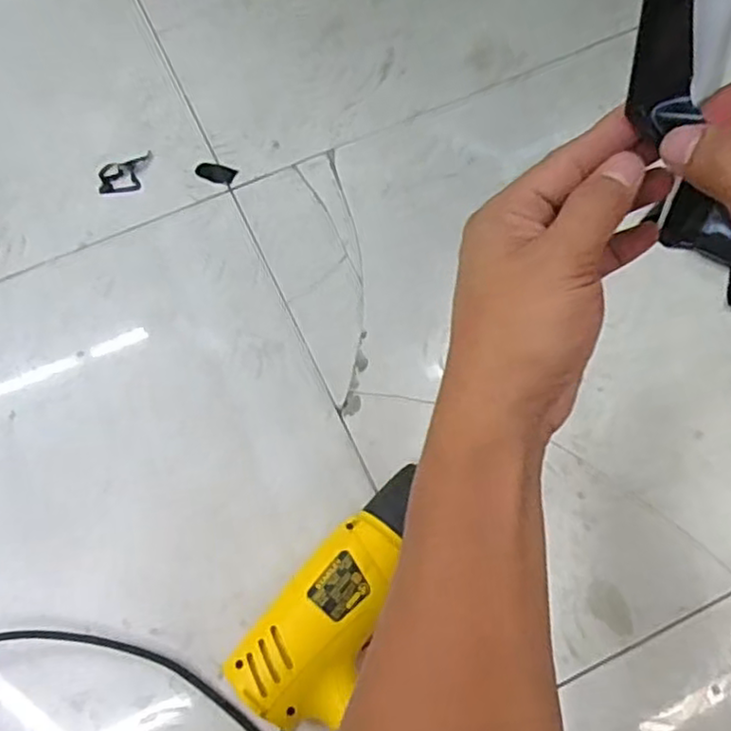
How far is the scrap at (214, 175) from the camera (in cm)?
80.0
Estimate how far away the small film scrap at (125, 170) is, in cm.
80.3
